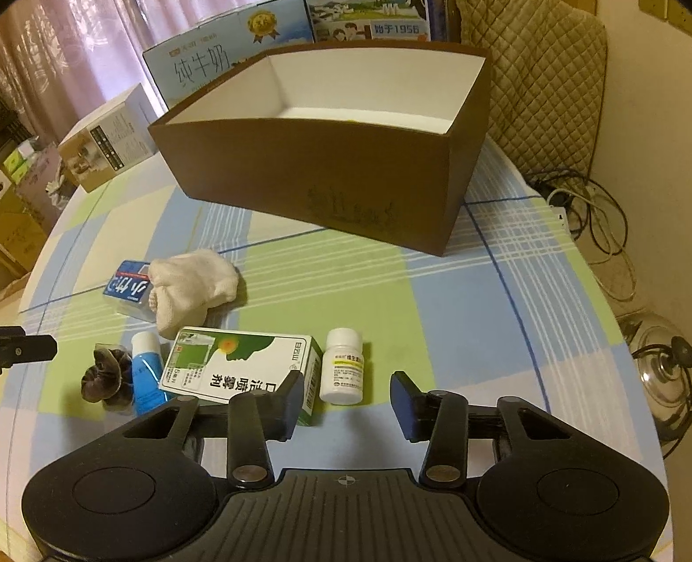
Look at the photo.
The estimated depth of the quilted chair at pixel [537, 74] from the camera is 52.1 centimetres.
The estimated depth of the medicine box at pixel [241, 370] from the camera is 20.7 centimetres.
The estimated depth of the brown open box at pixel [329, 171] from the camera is 25.1 centimetres.
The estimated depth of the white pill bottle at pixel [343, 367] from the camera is 20.2 centimetres.
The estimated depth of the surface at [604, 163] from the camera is 62.5 centimetres.
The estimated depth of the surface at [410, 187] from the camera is 22.7 centimetres.
